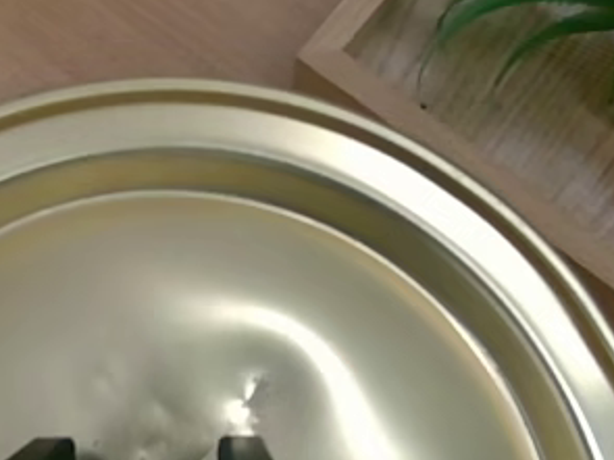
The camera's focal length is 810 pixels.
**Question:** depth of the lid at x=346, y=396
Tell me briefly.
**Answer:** About 13.8 cm from the camera.

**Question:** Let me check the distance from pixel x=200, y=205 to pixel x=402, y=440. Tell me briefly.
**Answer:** About 5.3 cm apart.

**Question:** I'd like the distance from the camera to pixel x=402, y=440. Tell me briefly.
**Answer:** Somewhere near 13.7 cm.

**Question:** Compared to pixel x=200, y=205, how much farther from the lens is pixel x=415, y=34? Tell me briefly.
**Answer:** 7.5 cm behind.

